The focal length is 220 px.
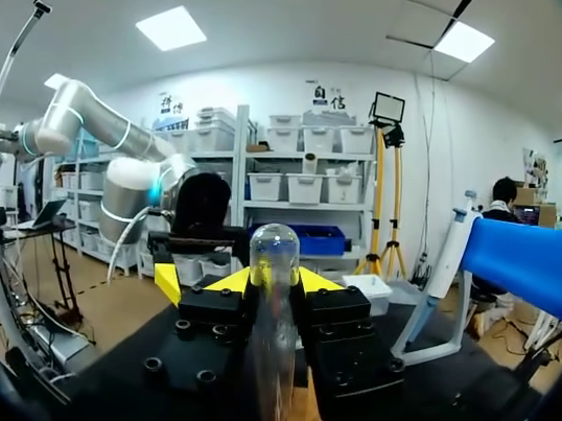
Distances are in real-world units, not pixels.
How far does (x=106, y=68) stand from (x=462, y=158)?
4.96 meters

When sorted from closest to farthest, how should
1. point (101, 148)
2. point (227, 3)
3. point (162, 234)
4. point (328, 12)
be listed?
point (162, 234)
point (227, 3)
point (328, 12)
point (101, 148)

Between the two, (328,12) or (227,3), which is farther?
(328,12)

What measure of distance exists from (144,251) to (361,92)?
310.5cm

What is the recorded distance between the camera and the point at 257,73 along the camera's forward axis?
89.33 inches

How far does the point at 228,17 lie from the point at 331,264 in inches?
104.15

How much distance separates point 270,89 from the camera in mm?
2268

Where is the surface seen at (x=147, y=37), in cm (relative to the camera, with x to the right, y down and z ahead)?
(-143.9, -181.7, 147.4)

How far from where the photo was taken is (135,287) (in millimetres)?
1823

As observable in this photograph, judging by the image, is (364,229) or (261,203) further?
(364,229)

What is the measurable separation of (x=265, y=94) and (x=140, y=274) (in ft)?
8.30

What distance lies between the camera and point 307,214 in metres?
2.34

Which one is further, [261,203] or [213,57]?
[213,57]

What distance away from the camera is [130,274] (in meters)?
2.10

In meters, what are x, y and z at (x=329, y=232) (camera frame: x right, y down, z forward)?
(0.470, 0.216, 2.103)

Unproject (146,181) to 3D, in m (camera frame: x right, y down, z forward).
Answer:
(-0.240, -0.048, 0.340)

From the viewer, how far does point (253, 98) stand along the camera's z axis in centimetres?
229.8

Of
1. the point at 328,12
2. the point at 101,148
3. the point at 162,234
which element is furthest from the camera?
the point at 101,148

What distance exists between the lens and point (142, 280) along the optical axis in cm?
203.3

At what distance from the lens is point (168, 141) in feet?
6.32

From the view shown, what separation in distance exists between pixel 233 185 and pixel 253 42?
62.03 inches

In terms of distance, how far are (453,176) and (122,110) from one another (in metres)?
4.82

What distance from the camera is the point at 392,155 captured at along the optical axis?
213.1 centimetres
